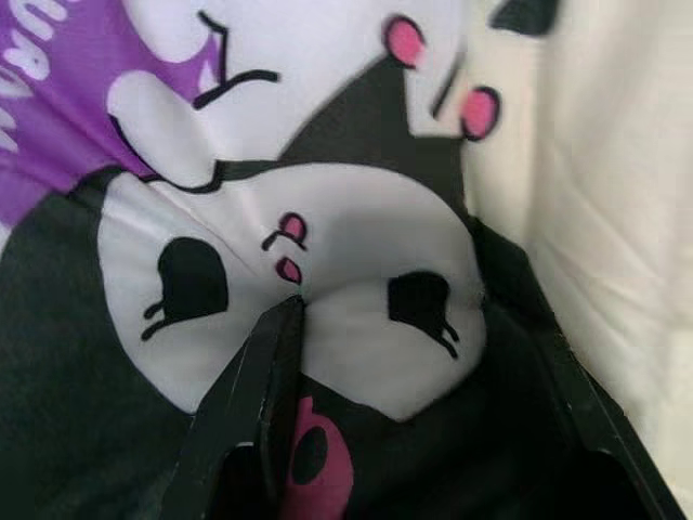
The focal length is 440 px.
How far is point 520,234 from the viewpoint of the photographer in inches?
3.48

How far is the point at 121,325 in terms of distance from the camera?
0.307ft

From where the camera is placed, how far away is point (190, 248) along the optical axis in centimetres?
9.4

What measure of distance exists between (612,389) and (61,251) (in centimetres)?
11.0

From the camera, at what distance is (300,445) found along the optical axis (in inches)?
3.39

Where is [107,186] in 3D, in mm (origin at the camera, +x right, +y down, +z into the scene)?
(-50, -14, 90)

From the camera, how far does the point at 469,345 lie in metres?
0.097

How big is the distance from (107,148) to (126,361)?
0.145 ft

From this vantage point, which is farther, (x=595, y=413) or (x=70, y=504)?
(x=70, y=504)

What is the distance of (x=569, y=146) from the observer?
0.247ft

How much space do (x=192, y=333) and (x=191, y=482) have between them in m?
0.042

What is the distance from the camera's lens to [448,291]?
0.322ft

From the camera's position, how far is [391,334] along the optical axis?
0.097 m

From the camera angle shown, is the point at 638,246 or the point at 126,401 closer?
the point at 638,246

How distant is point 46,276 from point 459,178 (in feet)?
0.283

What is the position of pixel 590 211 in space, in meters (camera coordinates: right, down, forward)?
(0.041, -0.008, 0.074)

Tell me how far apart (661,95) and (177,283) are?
9.3 centimetres

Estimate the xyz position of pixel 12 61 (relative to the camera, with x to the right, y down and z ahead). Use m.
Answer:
(-0.060, -0.035, 0.078)

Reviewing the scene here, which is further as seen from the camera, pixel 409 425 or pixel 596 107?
pixel 409 425

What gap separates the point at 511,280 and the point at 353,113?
0.153 ft

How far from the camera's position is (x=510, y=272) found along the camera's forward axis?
92 millimetres
